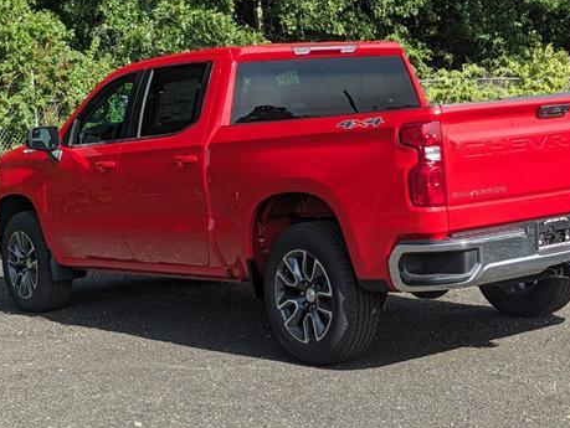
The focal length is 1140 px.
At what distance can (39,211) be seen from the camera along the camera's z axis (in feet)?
30.1

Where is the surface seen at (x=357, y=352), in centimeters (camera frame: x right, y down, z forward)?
(42, 81, 669)

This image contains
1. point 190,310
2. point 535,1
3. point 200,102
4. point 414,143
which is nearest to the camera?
point 414,143

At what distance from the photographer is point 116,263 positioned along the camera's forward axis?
8.54 meters

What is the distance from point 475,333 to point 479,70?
1419 centimetres

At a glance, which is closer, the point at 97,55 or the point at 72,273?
the point at 72,273

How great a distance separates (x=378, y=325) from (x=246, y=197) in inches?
46.5

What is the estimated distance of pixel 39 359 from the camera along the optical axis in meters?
7.52

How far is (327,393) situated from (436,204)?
119 centimetres

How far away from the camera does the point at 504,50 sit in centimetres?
3170

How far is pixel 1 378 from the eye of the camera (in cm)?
701

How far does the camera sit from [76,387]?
6.64 m

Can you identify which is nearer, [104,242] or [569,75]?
[104,242]

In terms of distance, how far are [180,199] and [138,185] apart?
496 mm

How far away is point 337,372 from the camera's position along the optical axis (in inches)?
262

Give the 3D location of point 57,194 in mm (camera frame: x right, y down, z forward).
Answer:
(-1753, -154, 8904)

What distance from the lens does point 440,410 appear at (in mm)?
5754

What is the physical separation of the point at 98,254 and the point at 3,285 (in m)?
2.53

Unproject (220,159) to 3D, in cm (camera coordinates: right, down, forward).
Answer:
(-41, -35, 732)

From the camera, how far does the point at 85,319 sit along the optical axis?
8937mm

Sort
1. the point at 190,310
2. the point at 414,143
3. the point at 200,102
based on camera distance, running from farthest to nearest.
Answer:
1. the point at 190,310
2. the point at 200,102
3. the point at 414,143

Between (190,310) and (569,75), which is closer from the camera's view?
(190,310)

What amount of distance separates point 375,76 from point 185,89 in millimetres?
1327
